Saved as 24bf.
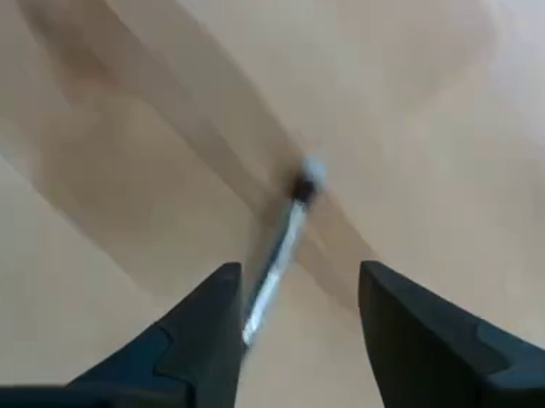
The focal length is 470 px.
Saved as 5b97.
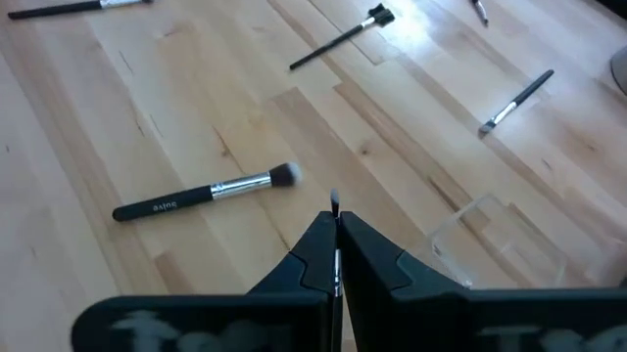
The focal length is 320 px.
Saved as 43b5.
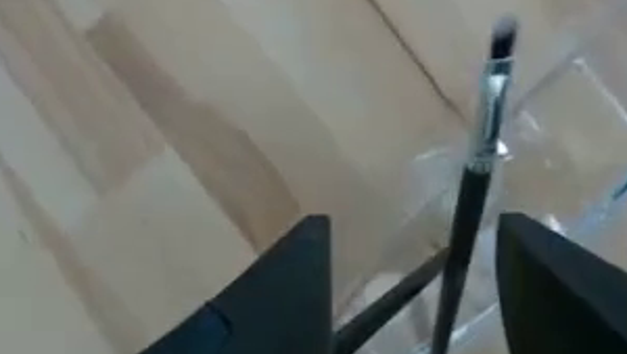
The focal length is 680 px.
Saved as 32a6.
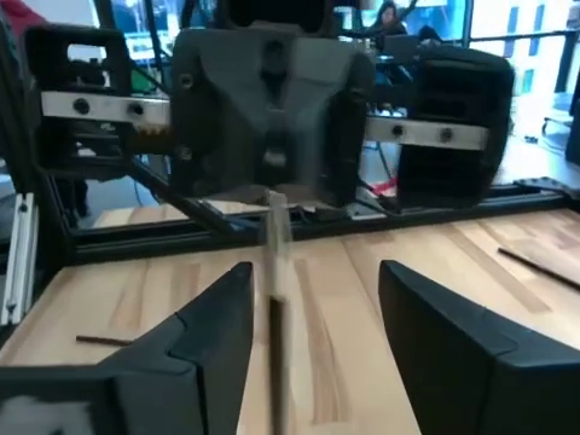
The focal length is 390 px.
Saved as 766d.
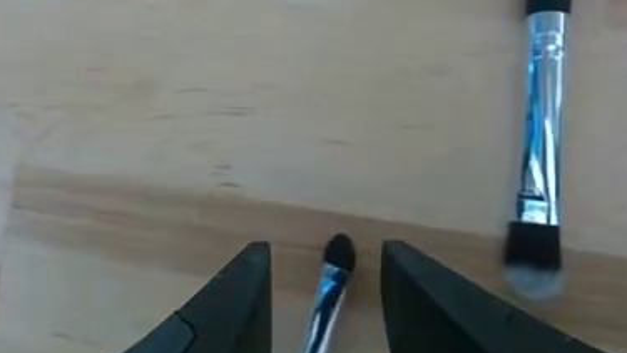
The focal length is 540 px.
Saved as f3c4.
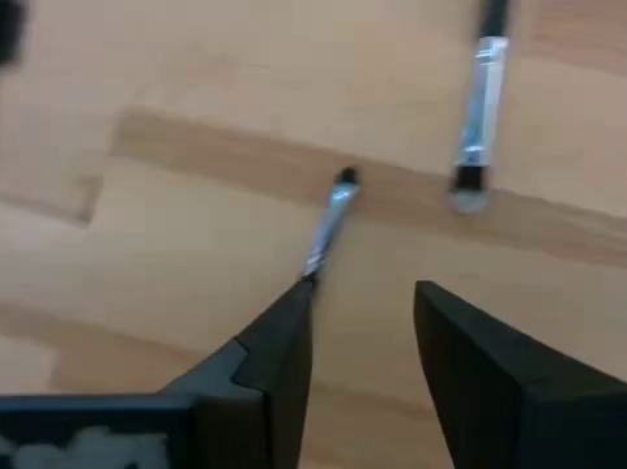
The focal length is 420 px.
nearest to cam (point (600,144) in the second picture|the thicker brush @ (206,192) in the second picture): thicker brush @ (206,192) in the second picture
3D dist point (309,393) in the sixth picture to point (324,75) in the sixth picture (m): 0.106
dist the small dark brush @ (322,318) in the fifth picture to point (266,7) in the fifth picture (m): 0.070
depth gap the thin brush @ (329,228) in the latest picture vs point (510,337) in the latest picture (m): 0.067
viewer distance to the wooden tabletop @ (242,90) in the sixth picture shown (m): 0.147
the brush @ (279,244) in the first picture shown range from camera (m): 0.140
